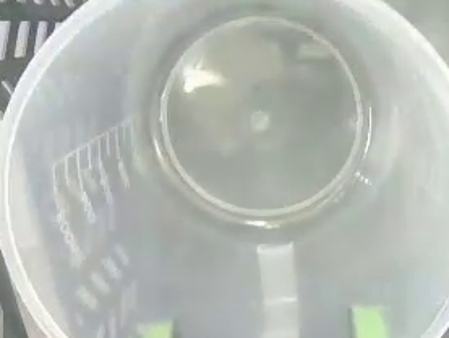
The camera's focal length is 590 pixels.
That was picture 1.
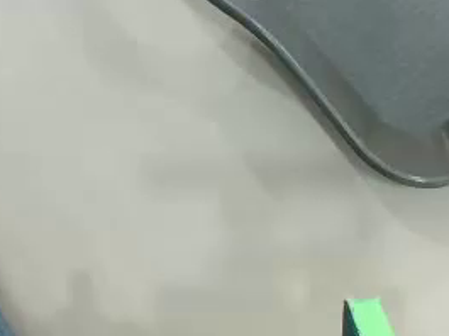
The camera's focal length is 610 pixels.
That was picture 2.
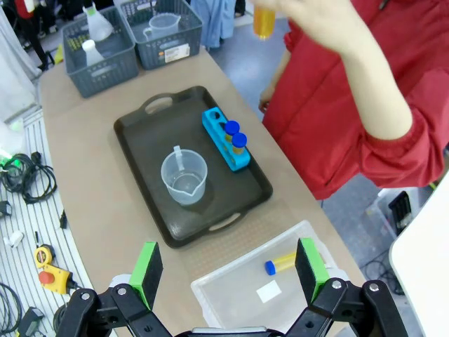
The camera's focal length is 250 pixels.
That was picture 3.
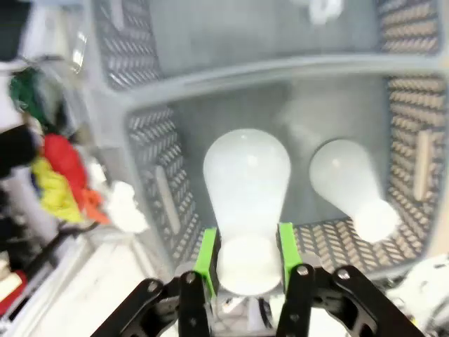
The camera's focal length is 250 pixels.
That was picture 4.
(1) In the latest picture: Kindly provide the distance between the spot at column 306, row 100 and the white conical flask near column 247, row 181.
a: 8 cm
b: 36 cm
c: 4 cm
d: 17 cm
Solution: d: 17 cm
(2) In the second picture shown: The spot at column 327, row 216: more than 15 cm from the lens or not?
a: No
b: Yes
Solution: b: Yes
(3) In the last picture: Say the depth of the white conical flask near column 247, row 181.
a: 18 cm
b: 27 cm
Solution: a: 18 cm
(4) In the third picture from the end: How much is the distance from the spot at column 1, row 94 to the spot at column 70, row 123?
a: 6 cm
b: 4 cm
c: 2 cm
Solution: b: 4 cm
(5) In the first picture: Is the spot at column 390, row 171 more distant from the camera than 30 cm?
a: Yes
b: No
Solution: b: No
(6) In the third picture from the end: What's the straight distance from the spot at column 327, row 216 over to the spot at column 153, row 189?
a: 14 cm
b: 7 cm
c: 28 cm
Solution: b: 7 cm
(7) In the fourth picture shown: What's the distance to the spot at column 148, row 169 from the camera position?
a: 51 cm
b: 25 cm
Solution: b: 25 cm
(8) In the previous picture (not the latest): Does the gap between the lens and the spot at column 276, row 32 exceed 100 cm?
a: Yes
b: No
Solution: a: Yes
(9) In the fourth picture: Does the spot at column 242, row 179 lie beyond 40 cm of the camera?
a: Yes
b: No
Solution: b: No
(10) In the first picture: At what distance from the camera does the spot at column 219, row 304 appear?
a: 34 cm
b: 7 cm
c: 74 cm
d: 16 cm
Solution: d: 16 cm
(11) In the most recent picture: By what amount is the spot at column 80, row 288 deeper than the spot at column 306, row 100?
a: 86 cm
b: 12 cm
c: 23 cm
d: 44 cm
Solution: a: 86 cm
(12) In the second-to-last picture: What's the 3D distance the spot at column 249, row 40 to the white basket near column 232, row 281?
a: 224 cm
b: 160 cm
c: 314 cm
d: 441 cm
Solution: a: 224 cm
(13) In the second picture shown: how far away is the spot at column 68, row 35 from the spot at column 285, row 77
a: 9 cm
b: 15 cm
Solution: a: 9 cm
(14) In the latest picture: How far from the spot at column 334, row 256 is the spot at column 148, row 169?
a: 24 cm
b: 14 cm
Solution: a: 24 cm
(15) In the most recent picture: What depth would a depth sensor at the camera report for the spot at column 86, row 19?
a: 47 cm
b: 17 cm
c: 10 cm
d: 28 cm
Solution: b: 17 cm
